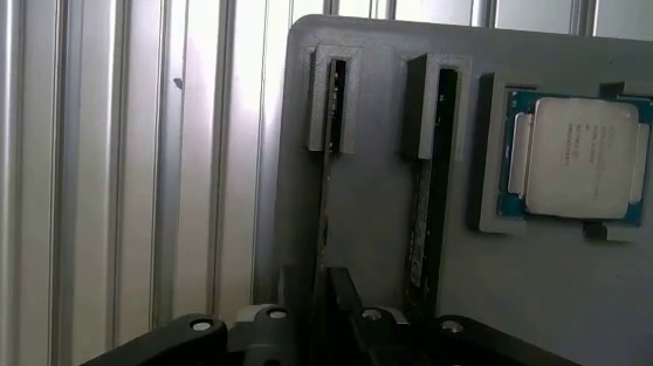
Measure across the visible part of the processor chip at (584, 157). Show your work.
Real size ≈ 5.0 cm
Endpoints: (506, 152), (644, 161)
Size in the image = sqrt((644 - 506)^2 + (161 - 152)^2) = 138 px
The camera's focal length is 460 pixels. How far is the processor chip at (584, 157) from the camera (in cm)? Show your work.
Distance = focal length * real size / size in the image = 460 * 5.0 / 138 = 16.7 cm
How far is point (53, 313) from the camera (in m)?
0.183
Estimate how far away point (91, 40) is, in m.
0.177
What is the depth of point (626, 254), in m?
0.176
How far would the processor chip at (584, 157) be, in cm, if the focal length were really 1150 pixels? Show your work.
Distance = focal length * real size / size in the image = 1150 * 5.0 / 138 = 41.7 cm
